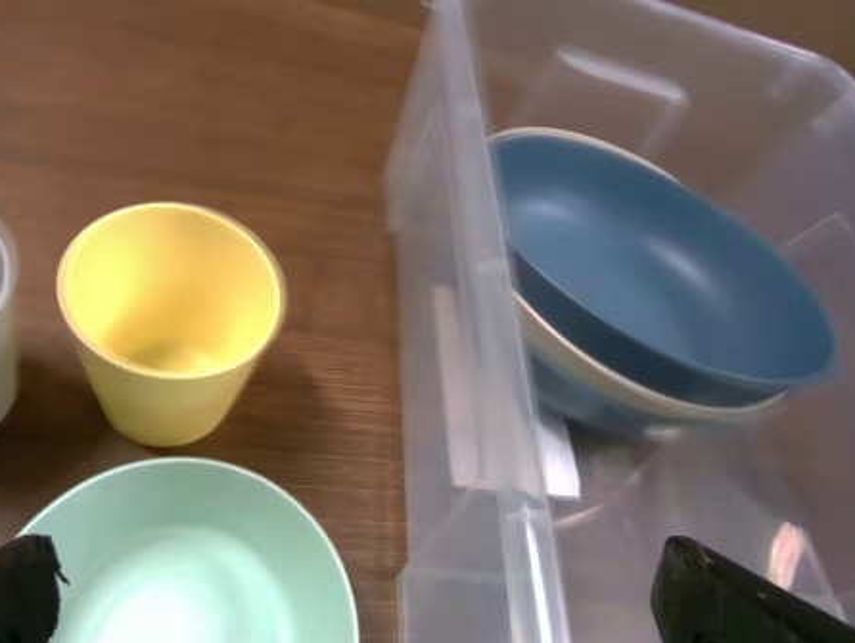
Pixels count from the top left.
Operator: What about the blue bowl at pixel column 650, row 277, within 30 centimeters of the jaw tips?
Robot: Nope.
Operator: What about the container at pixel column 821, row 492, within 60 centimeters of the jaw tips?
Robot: Yep.
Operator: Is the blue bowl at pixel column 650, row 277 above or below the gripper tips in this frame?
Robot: Above.
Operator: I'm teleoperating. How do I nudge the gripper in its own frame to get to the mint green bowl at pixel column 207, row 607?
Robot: 6.0 centimeters left; 12.7 centimeters down; 10.4 centimeters forward.
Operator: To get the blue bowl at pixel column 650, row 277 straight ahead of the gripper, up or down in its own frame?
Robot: Down.
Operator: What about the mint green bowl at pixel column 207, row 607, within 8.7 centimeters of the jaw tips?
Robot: Nope.
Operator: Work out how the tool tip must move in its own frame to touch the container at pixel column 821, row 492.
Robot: 26.5 centimeters right; 15.9 centimeters down; 21.1 centimeters forward.
